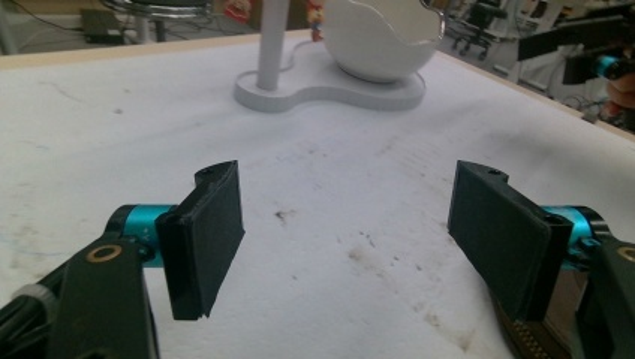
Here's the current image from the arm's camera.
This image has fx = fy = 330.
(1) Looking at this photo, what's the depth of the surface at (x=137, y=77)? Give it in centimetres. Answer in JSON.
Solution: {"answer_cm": 29.6}
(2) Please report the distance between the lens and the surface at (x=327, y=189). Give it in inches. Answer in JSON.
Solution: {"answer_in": 9.1}
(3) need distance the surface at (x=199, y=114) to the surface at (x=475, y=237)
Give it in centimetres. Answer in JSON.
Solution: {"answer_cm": 23.8}
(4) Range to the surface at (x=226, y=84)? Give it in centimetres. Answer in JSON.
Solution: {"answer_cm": 32.0}
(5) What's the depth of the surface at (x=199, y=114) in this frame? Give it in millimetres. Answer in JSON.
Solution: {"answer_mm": 270}
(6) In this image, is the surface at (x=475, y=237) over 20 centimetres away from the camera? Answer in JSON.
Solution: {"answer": false}
